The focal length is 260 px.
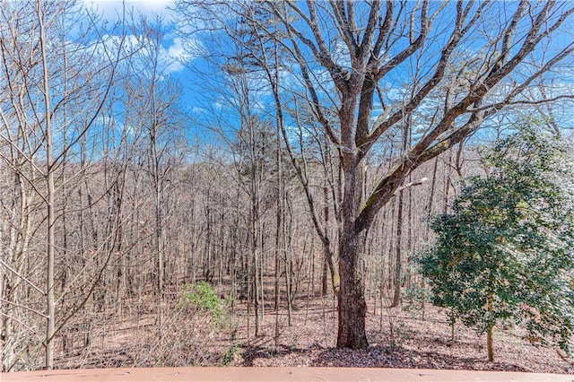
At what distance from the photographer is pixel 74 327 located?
3.55m

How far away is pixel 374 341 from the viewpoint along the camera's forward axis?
17.2ft

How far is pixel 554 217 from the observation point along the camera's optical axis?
3.57m

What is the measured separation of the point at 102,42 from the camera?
6.41 feet

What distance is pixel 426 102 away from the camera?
4.79m

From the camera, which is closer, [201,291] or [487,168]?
[487,168]

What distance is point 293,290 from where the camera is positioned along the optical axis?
448 inches

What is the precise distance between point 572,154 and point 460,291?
2756 mm

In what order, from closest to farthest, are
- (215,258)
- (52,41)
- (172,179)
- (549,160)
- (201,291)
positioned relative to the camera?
(52,41)
(549,160)
(201,291)
(172,179)
(215,258)

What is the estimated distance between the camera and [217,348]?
5188 millimetres

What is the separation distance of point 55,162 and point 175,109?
6.17 metres

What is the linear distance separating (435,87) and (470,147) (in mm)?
3691

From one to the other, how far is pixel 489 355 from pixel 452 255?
1.76 meters

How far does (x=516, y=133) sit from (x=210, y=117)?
6.51 metres

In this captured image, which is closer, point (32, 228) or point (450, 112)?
point (32, 228)

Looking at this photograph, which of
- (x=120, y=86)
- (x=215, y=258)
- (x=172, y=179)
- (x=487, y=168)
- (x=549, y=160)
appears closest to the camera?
(x=120, y=86)

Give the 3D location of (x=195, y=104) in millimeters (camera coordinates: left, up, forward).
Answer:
(2429, 2309, 6984)

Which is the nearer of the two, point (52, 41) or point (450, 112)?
point (52, 41)

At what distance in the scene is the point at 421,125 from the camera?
5.34 m

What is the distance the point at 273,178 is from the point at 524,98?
6899 mm

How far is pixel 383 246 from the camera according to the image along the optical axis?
31.5 ft

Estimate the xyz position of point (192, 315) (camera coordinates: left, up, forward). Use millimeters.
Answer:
(1755, -2304, 4855)

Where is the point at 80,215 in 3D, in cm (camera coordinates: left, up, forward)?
(515, -61, 652)
